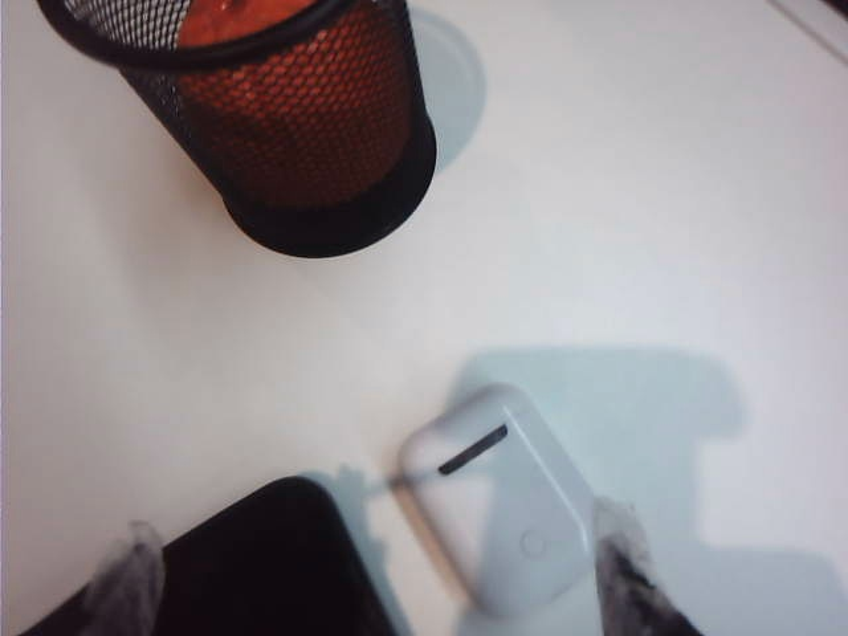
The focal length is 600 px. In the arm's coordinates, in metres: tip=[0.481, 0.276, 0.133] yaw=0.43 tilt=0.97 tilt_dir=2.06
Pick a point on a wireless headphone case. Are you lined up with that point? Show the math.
Wireless headphone case: at (501, 496)
Spot straight below the gripper: (429, 567)
Offset right in the image ≈ 0.022 m
Offset up in the image ≈ 0.017 m
Image right, in the arm's axes = (cos(yaw), sin(yaw)) = (cos(0.43), sin(0.43)) = (0.909, 0.417)
Image up, in the arm's axes = (-sin(yaw), cos(yaw)) = (-0.417, 0.909)
Move = offset right * image right + offset up * image up = 0.022 * (0.909, 0.417) + 0.017 * (-0.417, 0.909) = (0.013, 0.025) m
New position = tip + move = (0.481, 0.276) + (0.013, 0.025) = (0.494, 0.301) m
Length of the move = sqrt(0.013^2 + 0.025^2) = 0.028 m
Lined up (within 0.02 m)? 0.028 >= 0.02, so no
